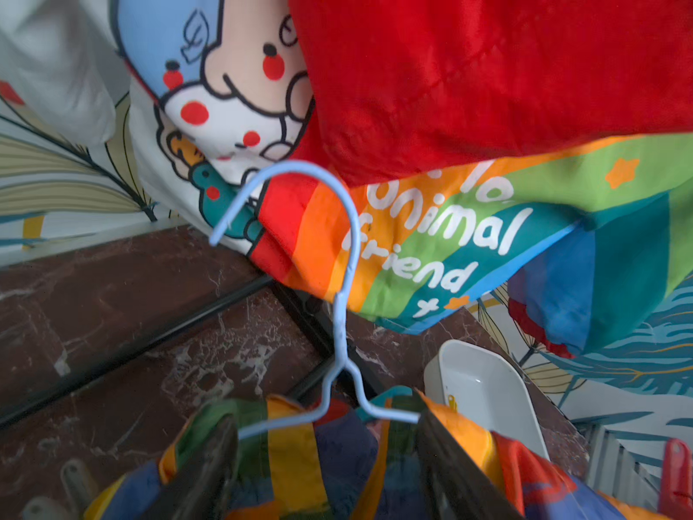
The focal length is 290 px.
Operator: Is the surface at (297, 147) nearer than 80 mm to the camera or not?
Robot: No.
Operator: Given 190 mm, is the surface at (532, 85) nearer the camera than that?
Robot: Yes.
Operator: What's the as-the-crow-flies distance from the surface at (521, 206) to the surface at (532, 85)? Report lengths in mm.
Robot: 124 mm.
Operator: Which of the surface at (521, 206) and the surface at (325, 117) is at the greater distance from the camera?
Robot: The surface at (521, 206).
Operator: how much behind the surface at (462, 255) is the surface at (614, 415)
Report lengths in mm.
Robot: 373 mm.
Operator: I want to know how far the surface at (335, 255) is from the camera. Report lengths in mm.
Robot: 221 mm.
